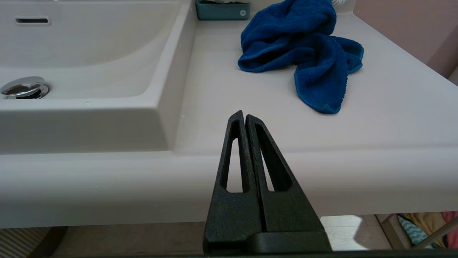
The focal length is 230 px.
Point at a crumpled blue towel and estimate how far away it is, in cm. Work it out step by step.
Pixel: (303, 50)
Edge pixels: (253, 17), (353, 72)
Span in pixels = sqrt((353 - 253)**2 + (72 - 17)**2) = 114 px
Actual span ~ 17.6 cm
Distance from the camera = focal length * actual span / span in pixels = 230 * 17.6 / 114 = 35.5 cm
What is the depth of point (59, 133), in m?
0.208
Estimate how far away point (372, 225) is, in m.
0.961
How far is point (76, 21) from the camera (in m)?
0.436
